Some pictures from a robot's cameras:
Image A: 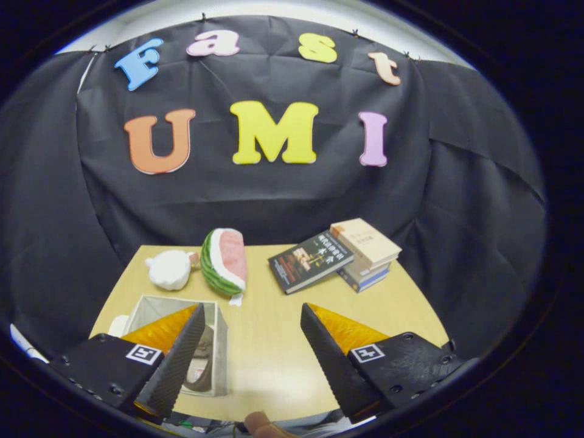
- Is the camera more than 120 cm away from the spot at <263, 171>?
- no
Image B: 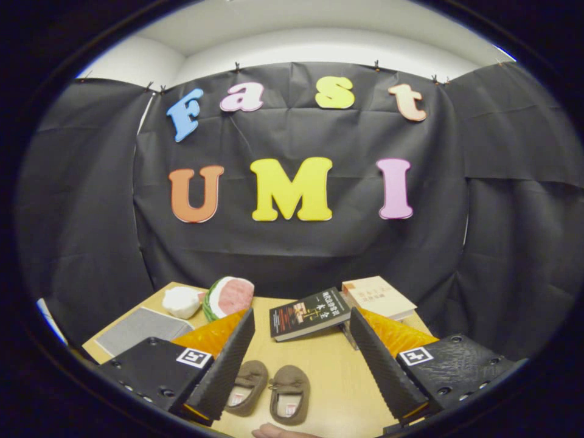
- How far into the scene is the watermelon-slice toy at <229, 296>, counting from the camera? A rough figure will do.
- Roughly 60 cm from the viewpoint.
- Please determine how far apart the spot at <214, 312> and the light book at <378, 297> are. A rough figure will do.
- About 52 cm, straight-line.
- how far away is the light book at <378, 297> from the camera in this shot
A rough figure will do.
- Close to 52 cm.
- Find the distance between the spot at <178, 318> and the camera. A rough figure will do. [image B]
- 54 cm, roughly.
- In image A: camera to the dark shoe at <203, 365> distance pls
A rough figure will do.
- Maybe 30 cm.
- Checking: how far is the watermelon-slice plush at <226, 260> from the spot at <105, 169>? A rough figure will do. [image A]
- Straight line: 78 cm.
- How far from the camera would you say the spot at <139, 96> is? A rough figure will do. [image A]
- It's roughly 49 cm from the lens.
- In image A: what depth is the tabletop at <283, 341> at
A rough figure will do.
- Estimated at 42 cm.
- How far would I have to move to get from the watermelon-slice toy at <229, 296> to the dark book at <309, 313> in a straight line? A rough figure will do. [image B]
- Roughly 28 cm.
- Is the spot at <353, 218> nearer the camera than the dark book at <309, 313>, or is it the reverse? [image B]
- The dark book at <309, 313> is nearer.
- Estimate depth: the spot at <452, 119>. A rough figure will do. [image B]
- Close to 66 cm.
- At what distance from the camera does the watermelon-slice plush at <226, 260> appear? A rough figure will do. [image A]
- Estimated at 55 cm.
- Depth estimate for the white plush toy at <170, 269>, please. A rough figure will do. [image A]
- I'd say 51 cm.
